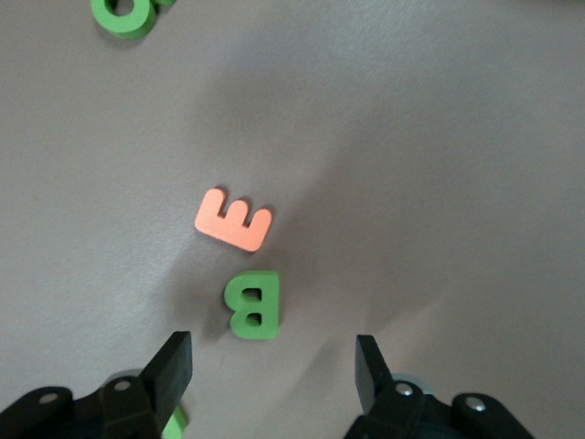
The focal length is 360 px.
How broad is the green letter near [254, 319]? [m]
0.024m

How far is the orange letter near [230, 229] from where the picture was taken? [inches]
6.3in

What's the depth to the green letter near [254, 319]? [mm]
172mm

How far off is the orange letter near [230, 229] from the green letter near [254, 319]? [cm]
4.7cm

